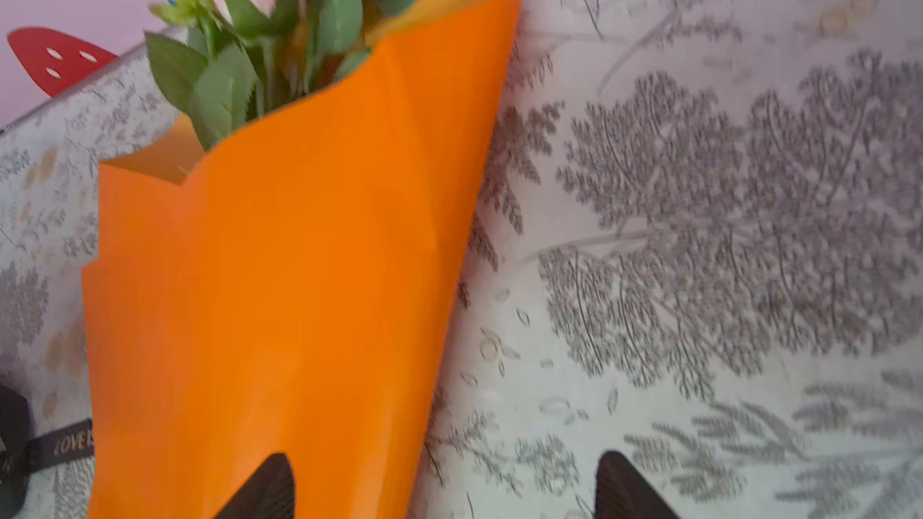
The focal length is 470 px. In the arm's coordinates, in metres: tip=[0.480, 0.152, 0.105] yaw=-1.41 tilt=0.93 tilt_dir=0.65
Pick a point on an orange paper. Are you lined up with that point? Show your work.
Orange paper: at (269, 280)
Where the gripper would land, going straight down: (569, 437)
Gap right in the picture ≈ -0.112 m
Gap up in the picture ≈ 0.058 m
Picture right, in the arm's axes = (cos(yaw), sin(yaw)) = (cos(-1.41), sin(-1.41)) = (0.160, -0.987)
Picture up, in the arm's axes = (-sin(yaw), cos(yaw)) = (0.987, 0.160)
Move = gap right * picture right + gap up * picture up = -0.112 * (0.160, -0.987) + 0.058 * (0.987, 0.160) = (0.039, 0.120) m
Target = tip + move = (0.480, 0.152) + (0.039, 0.120) = (0.519, 0.272) m
Length of the move = sqrt(0.039^2 + 0.120^2) = 0.126 m
Lined up (within 0.02 m)? 0.126 >= 0.02, so no
